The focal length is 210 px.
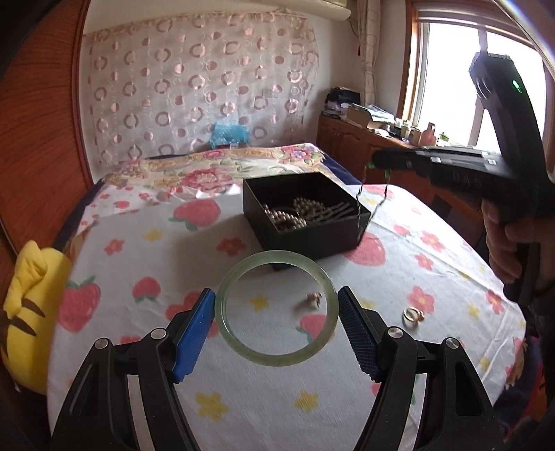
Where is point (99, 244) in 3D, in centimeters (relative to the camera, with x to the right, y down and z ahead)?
(-27.0, 1.2, 23.9)

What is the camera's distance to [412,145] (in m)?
1.384

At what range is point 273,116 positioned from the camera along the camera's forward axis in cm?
189.2

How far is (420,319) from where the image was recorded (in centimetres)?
18.7

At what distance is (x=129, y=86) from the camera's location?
119.0 cm

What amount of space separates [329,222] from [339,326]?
0.353 feet

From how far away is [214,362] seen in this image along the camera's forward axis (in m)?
0.151

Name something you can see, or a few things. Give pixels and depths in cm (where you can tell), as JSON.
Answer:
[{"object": "pale green jade bangle", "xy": [276, 309]}, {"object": "strawberry-print cloth", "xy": [167, 264], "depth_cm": 23.0}, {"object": "necklace chain", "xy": [385, 191]}, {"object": "box", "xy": [305, 215]}, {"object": "small earring", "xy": [314, 298], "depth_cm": 20.7}, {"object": "yellow plush toy", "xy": [31, 312]}]

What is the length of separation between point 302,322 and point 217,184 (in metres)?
0.924

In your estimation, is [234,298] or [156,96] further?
[156,96]

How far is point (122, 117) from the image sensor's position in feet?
4.396

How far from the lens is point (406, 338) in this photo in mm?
66

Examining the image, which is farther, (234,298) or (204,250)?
(204,250)

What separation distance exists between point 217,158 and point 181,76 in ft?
3.430

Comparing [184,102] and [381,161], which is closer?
[381,161]

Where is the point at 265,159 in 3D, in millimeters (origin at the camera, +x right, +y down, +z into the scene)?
(-70, -479, 1281)

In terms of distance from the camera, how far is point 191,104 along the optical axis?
5.143 ft

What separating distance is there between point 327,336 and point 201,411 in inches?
4.61
